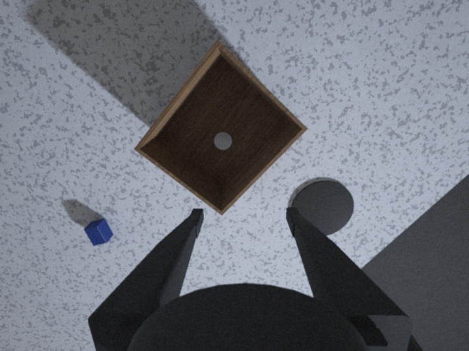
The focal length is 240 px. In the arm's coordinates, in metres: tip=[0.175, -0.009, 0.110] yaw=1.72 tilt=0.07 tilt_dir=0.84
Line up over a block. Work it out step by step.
Block: at (98, 232)
Spot straight below the gripper: (238, 150)
Gap right in the image ≈ -0.214 m
Gap up in the image ≈ -0.116 m
Image right, in the arm's axes = (cos(yaw), sin(yaw)) = (cos(1.72), sin(1.72)) = (-0.149, 0.989)
Image up, in the arm's axes = (-sin(yaw), cos(yaw)) = (-0.989, -0.149)
Move = gap right × image right + gap up × image up = -0.214 × (-0.149, 0.989) + (-0.116) × (-0.989, -0.149) = (0.147, -0.194) m
Target = tip + move = (0.175, -0.009) + (0.147, -0.194) = (0.322, -0.203) m
Length of the move = √(0.147² + (-0.194)²) = 0.243 m
Lined up already (within 0.02 m)? 0.243 ≥ 0.02, so no
